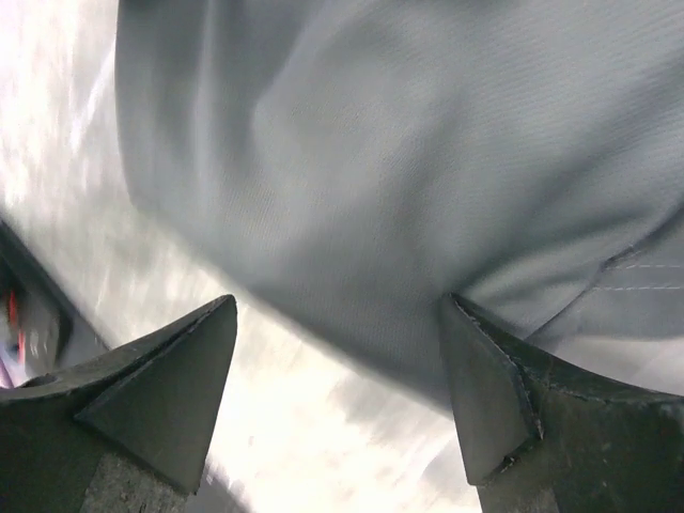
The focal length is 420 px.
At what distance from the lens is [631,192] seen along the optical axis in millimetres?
114

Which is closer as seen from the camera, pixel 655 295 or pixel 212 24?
pixel 655 295

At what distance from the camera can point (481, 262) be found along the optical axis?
14.0cm

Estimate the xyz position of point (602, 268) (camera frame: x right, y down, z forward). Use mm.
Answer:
(76, 4, 127)

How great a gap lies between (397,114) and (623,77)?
2.50 inches

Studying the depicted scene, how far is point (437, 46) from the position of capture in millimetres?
127

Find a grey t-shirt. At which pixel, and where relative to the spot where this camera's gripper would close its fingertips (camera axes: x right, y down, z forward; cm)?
[406, 160], offset (2.4, -5.0, -0.9)

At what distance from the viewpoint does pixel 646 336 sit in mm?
125

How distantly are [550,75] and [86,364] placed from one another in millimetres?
135

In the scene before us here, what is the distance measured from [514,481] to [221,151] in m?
0.165

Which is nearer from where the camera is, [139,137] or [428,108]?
[428,108]

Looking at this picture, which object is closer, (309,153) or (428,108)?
(428,108)

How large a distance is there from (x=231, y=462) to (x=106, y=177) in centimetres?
19.0

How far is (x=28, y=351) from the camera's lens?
36.5 centimetres

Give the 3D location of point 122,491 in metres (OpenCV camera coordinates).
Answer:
(-0.043, 0.045, 0.078)

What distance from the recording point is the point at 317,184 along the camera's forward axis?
16.2cm

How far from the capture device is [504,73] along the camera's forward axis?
0.120 metres

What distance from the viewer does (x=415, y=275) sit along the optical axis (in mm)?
153
